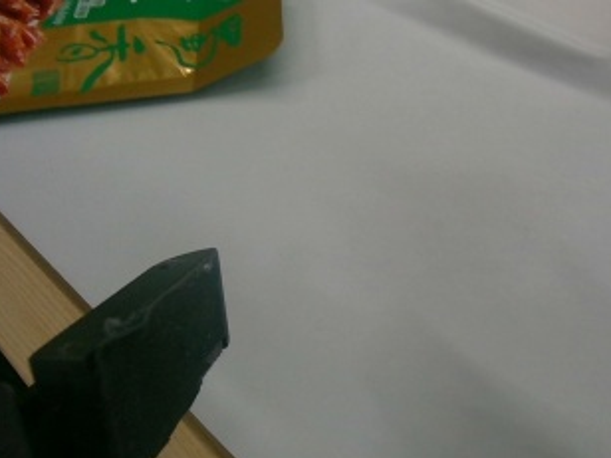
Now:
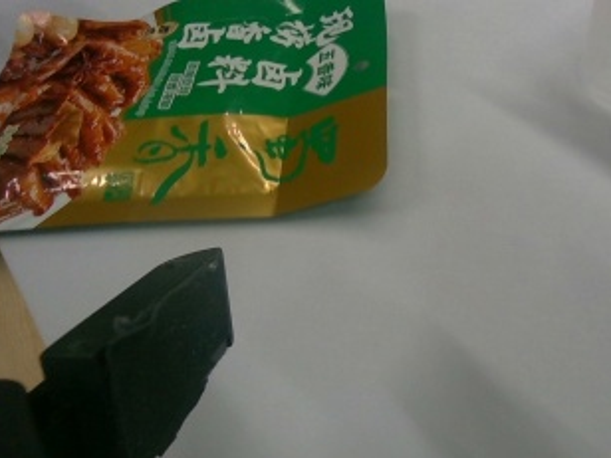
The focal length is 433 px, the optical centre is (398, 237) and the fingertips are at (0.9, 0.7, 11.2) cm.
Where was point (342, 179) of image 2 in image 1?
[247, 54]
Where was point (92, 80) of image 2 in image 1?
[3, 1]
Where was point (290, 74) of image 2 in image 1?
out of view
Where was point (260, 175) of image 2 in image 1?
[178, 64]
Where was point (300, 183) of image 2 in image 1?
[213, 64]
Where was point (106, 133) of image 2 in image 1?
[26, 40]
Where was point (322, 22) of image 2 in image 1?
out of view
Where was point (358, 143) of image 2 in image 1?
[259, 27]
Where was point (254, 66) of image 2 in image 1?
out of view
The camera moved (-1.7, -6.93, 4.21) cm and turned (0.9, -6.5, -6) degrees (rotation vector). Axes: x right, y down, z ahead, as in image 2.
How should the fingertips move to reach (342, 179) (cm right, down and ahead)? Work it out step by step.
Same point in image 1: (247, 54)
Lens distortion: small
Without the rotation = (247, 54) rotated by (-0.9, 6.5, 6) degrees = (320, 56)
Disparity in y = 56 - 179 = -123 px
Pixels from centre = 56 - 237 = -181 px
Depth = (focal length * move down - pixels from centre * move ahead) / disparity = (433 * (-6.93) - (-181) * 4.21) / (-123) = (-3000.69 - (-762.01)) / (-123) = -2238.68 / (-123) = 18.2 cm
Right of the camera = (x - centre x) * depth / focal length = (342 - 398) * 18.2 / 433 = -2.4 cm
Down from the camera = (y - centre y) * depth / focal length = (179 - 237) * 18.2 / 433 = -2.4 cm
From the fingertips = (right, down, depth) - fingertips = (-2.4, -2.4, 18.2) - (0.9, 0.7, 11.2) = (-3.3, -3.1, 7.0) cm
Between the fingers? no
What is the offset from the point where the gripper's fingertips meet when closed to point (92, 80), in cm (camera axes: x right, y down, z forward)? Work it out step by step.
Same point in image 1: (3, 1)
Lens distortion: small
Without the rotation = (3, 1) rotated by (-0.9, 6.5, 6) degrees = (111, -4)
Disparity in y = -4 - 80 = -84 px
Pixels from centre = -4 - 237 = -241 px
Depth = (focal length * move down - pixels from centre * move ahead) / disparity = (433 * (-6.93) - (-241) * 4.21) / (-84) = (-3000.69 - (-1014.61)) / (-84) = -1986.08 / (-84) = 23.6 cm
Right of the camera ~ -16.8 cm
Down from the camera ~ -8.7 cm
From the fingertips = (right, down, depth) - fingertips = (-16.8, -8.7, 23.6) - (0.9, 0.7, 11.2) = (-17.7, -9.4, 12.4) cm
Between the fingers? no
